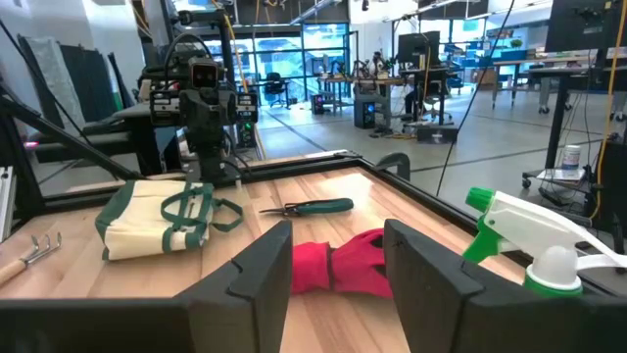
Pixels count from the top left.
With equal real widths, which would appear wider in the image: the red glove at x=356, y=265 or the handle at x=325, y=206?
the red glove
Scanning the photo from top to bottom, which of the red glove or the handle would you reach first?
the handle
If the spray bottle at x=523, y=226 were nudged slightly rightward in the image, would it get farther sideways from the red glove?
yes
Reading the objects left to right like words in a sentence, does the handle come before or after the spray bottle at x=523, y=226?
before
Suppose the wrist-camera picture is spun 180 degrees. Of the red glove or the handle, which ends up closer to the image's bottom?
the handle
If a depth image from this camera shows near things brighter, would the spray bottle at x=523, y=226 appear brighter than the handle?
yes
